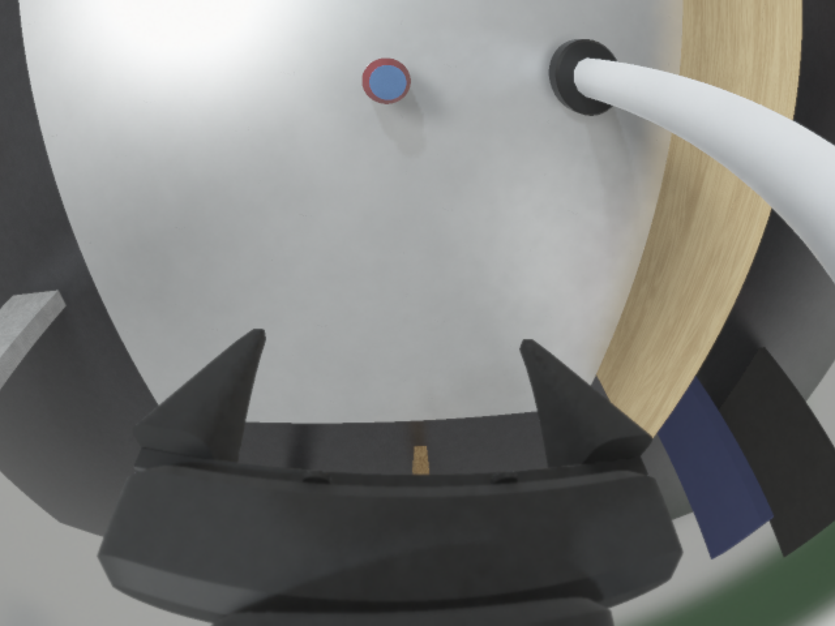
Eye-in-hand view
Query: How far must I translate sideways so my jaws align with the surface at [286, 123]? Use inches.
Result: left by 4 inches
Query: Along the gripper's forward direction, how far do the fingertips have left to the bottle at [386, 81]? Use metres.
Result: about 0.25 metres
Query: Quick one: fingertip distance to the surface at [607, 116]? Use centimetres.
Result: about 44 centimetres
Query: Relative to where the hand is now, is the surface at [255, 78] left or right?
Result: left
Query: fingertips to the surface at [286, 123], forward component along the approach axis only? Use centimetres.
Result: about 34 centimetres
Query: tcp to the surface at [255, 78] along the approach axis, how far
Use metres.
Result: about 0.34 metres
